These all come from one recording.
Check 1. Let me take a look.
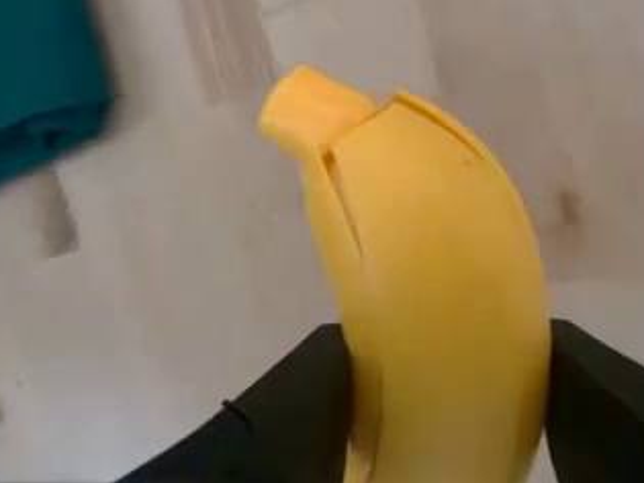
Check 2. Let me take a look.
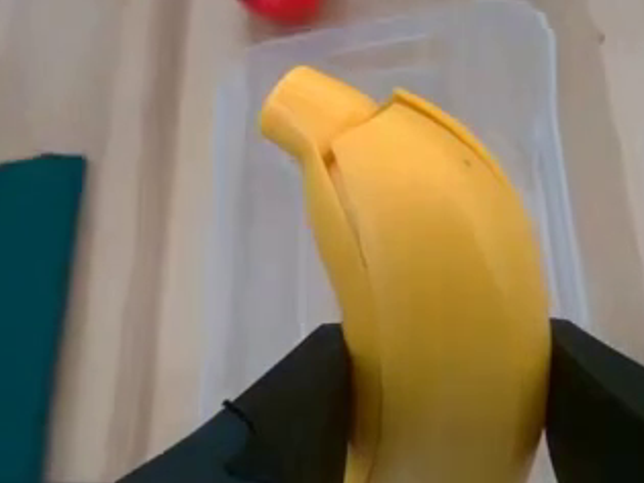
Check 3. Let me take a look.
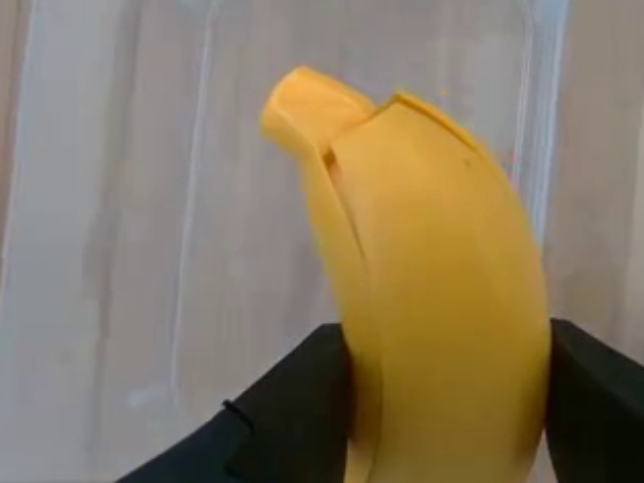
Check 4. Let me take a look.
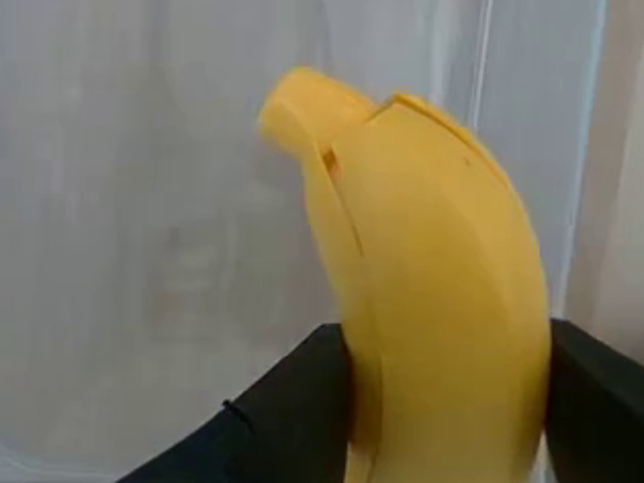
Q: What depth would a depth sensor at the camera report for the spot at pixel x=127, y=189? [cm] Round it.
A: 17 cm
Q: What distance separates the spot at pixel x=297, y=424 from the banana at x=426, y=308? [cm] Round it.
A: 3 cm
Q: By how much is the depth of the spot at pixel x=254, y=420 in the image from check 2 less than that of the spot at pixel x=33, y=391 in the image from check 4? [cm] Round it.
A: 10 cm
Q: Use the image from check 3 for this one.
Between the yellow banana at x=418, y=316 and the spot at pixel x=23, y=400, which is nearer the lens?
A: The yellow banana at x=418, y=316
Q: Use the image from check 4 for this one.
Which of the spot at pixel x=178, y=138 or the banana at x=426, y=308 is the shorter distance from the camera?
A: The banana at x=426, y=308
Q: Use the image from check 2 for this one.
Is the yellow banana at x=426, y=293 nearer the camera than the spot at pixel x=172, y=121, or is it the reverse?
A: The yellow banana at x=426, y=293
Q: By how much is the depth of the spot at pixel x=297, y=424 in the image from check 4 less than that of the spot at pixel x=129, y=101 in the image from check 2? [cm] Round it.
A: 34 cm
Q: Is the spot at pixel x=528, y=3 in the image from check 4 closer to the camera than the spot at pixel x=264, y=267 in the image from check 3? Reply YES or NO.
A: YES
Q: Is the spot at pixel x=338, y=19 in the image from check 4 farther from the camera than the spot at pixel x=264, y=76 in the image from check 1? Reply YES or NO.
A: NO
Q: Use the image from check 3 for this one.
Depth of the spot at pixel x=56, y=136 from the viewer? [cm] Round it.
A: 27 cm
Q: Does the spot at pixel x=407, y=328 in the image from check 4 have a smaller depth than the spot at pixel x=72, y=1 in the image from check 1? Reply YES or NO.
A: YES
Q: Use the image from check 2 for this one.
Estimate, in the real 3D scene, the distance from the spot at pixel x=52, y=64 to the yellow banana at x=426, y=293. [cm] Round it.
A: 42 cm
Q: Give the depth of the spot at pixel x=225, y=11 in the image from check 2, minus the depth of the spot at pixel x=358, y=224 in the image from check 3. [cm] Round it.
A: 32 cm
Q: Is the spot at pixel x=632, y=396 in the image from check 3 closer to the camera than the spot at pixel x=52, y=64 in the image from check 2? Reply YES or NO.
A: YES
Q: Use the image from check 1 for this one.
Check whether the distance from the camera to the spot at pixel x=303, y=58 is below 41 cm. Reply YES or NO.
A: YES
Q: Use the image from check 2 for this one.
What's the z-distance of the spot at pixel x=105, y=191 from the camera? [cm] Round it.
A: 39 cm
